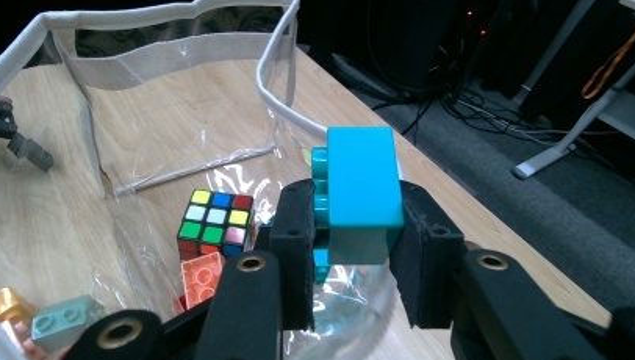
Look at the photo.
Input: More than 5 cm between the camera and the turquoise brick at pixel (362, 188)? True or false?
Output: true
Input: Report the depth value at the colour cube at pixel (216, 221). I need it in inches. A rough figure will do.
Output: about 12 in
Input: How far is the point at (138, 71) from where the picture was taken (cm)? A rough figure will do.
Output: about 26 cm
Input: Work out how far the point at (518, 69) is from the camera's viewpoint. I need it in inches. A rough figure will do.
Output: about 78 in
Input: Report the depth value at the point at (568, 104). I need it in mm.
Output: about 1809 mm
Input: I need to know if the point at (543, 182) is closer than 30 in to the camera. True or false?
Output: false
